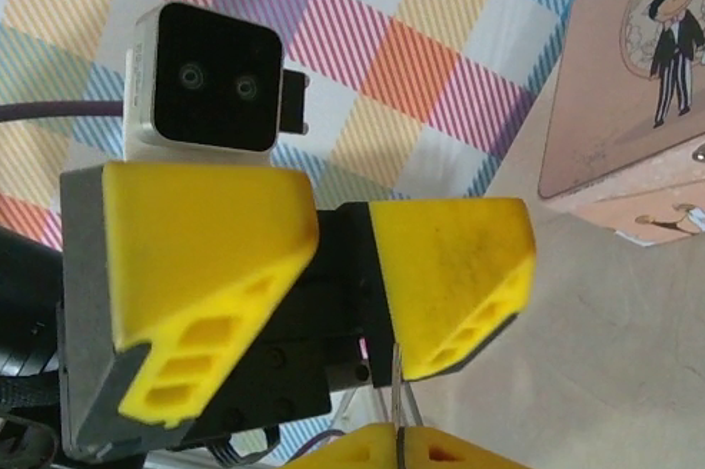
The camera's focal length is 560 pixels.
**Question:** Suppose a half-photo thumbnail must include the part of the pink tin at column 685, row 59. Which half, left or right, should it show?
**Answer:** right

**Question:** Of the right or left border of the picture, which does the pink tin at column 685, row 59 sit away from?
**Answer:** left

